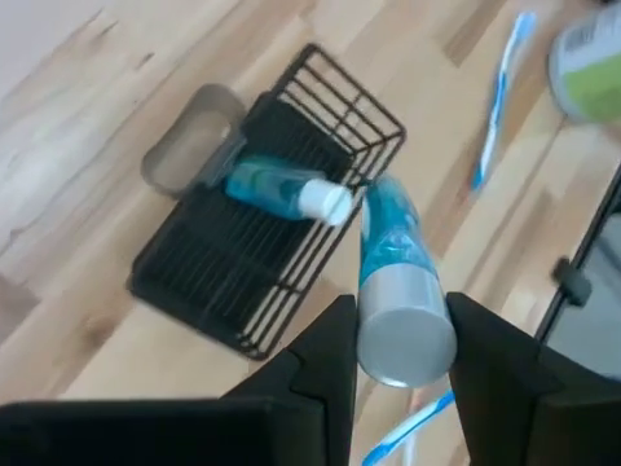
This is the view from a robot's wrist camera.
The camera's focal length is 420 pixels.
### What is the true length of the white cap seen at <326, 199>, not its size in pixels in cm? Just the number.
3.0

### Do you know how wide the white cap seen at <326, 199> is in cm? Just the number.
2.1

### What's the camera depth reading for the white cap seen at <326, 199> in cm? Just the number.
22.8

